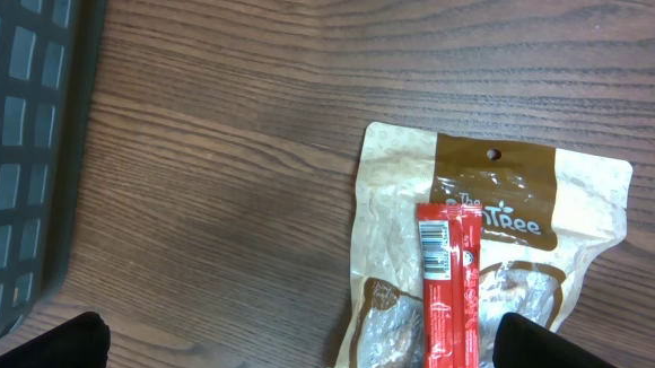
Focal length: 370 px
**Question:** how far do the fingers have to go forward to get to the dark grid basket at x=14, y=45
Report lengths in inches. Return JSON.
**Answer:** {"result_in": 5.2}

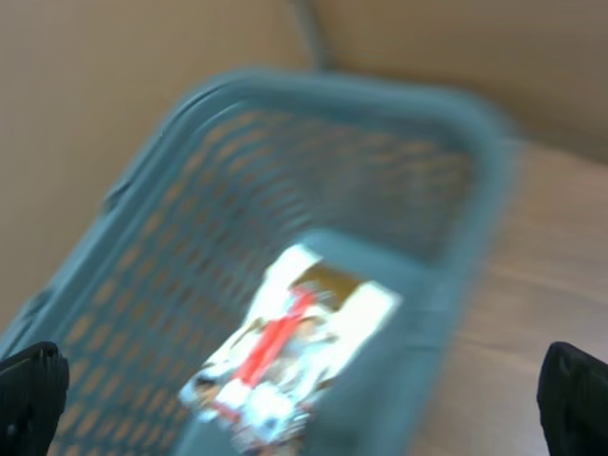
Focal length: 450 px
**Question:** how far do the fingers have to go forward to get to the basket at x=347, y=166
Report lengths in inches. Return JSON.
**Answer:** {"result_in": 13.3}

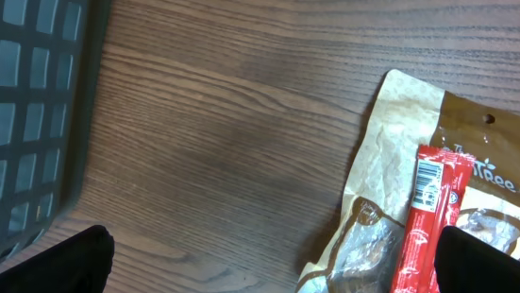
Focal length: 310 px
**Question:** how far do the fingers have to go forward to get to the packet at x=516, y=198
Report lengths in inches. Return JSON.
**Answer:** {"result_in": 3.7}

